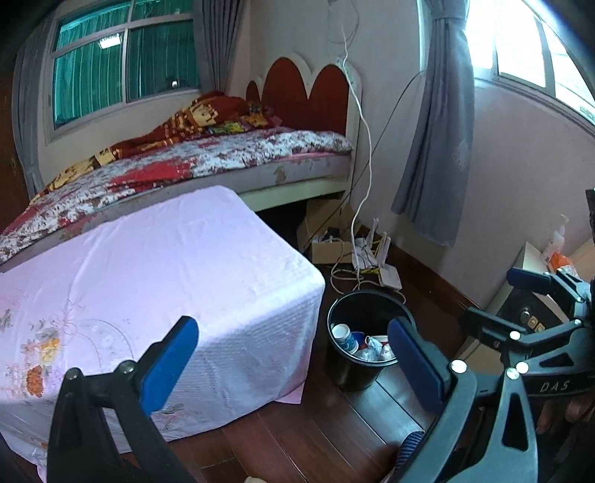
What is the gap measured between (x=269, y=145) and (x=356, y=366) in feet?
2.786

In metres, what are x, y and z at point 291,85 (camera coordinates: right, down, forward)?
(0.008, -1.138, 1.230)

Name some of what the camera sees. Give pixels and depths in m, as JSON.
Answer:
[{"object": "bench", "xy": [148, 268], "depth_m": 0.386}, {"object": "bed", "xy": [222, 156], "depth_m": 0.773}]

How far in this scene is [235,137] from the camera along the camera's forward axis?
119.5 centimetres

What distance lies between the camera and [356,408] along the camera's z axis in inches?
21.37

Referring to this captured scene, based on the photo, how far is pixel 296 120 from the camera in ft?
4.329

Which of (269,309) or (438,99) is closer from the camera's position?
(269,309)

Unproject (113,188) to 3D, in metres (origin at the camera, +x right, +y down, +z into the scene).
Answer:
(-0.595, -0.219, 0.575)

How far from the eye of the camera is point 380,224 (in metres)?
1.143

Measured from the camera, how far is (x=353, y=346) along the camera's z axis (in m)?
0.609

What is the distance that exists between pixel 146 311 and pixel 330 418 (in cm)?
56.0

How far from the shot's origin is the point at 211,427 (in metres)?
0.438

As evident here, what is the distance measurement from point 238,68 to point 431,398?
8.189 feet

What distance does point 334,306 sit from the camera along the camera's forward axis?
572 millimetres

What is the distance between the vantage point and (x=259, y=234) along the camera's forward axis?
47.1cm

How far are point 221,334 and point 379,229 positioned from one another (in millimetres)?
1062

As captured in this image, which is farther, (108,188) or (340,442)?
(108,188)

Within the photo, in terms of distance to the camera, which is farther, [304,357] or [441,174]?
[441,174]
